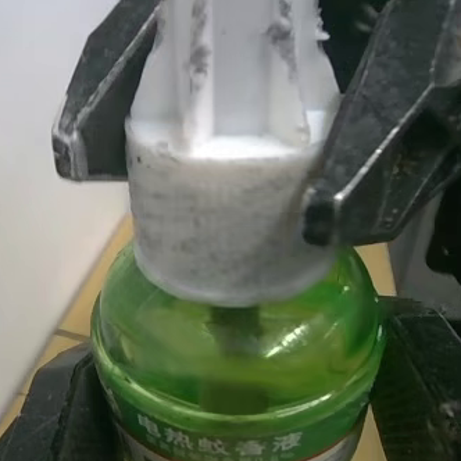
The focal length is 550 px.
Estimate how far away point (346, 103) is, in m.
0.061
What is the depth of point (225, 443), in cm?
6.8
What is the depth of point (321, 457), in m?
0.073
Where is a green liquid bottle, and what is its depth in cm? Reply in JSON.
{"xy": [235, 372], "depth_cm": 6.6}
